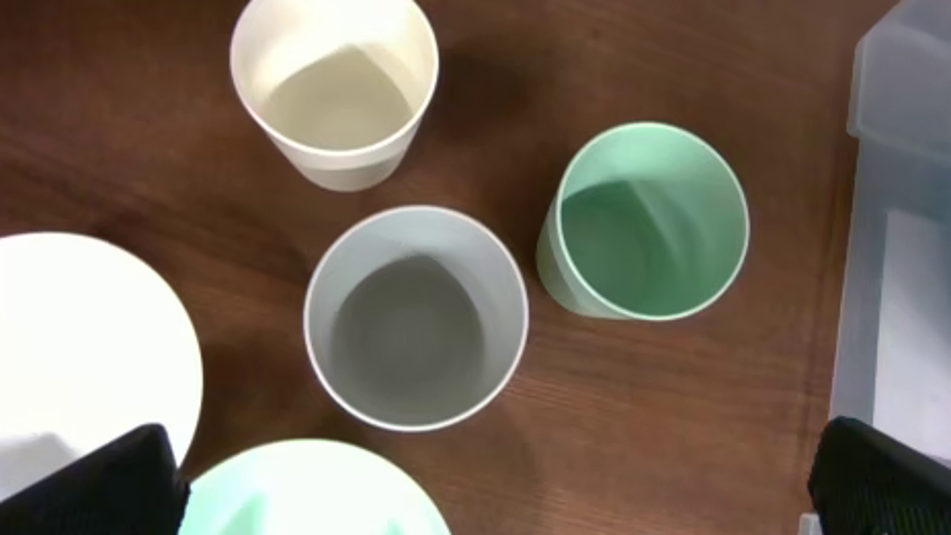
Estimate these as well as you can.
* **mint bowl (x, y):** (312,519)
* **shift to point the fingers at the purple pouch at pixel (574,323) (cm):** not found
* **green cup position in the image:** (646,224)
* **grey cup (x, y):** (417,316)
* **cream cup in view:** yes
